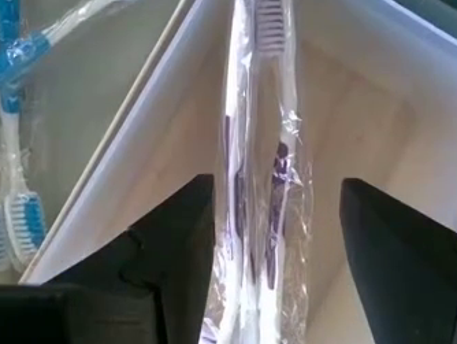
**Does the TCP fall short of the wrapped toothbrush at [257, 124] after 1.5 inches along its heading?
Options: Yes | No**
Yes

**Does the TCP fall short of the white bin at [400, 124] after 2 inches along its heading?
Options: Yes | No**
Yes

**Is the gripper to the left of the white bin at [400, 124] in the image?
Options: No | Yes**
Yes

